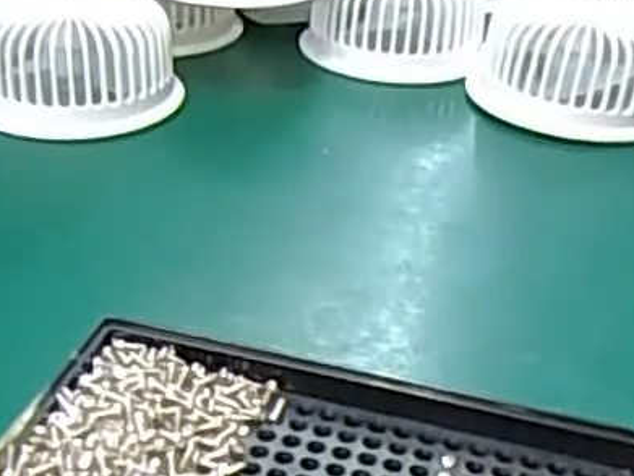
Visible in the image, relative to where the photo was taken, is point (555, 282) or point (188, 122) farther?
point (188, 122)

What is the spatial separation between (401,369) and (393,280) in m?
0.046

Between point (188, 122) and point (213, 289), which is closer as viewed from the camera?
point (213, 289)

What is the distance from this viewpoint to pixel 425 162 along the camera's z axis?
0.401 m

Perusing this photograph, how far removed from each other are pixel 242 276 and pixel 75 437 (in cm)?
11.6

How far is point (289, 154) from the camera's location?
40.2 centimetres

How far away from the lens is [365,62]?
0.466 m

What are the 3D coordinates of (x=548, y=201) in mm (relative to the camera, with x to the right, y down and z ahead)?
(86, -13, 385)

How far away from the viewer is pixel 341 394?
250 millimetres

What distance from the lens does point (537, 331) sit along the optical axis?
0.307 m

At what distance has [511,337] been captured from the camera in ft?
0.998

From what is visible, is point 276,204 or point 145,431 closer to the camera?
point 145,431

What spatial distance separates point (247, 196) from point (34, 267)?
0.280 ft

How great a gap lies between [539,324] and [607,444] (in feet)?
0.247

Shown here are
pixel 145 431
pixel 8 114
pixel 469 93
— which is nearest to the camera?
pixel 145 431

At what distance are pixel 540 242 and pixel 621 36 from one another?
0.115 meters

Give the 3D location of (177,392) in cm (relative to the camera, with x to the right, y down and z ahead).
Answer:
(-3.3, 3.7, 24.1)

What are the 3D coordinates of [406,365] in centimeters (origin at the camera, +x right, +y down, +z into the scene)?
(2.5, 3.6, 28.9)

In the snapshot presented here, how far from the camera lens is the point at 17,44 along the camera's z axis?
392 millimetres

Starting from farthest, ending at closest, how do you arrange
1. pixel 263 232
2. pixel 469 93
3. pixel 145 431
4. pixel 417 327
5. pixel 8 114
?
pixel 469 93 → pixel 8 114 → pixel 263 232 → pixel 417 327 → pixel 145 431

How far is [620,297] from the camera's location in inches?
12.77

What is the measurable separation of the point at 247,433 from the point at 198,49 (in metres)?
0.282

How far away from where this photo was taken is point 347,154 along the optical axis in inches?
15.89
